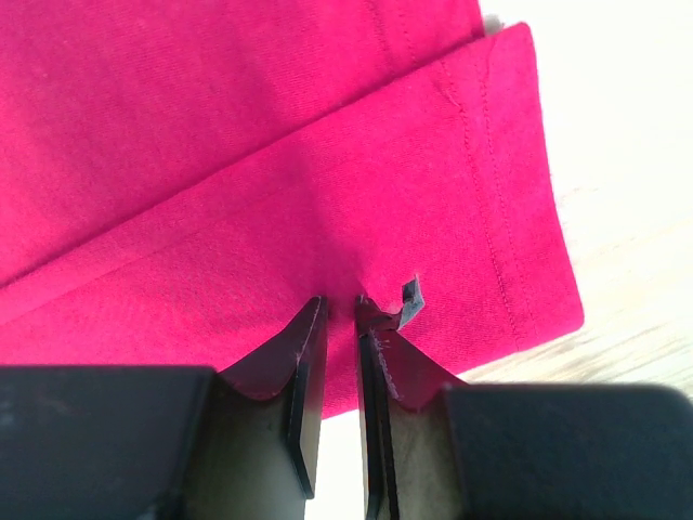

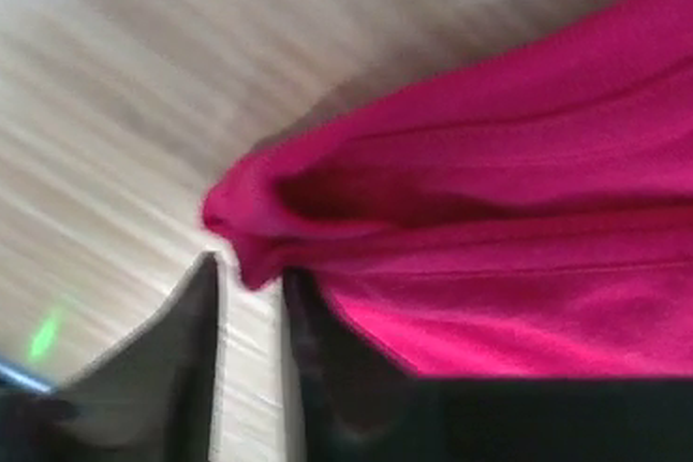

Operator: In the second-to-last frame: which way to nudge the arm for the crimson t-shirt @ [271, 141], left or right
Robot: left
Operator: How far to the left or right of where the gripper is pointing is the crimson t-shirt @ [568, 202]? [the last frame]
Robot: right 5.4 centimetres
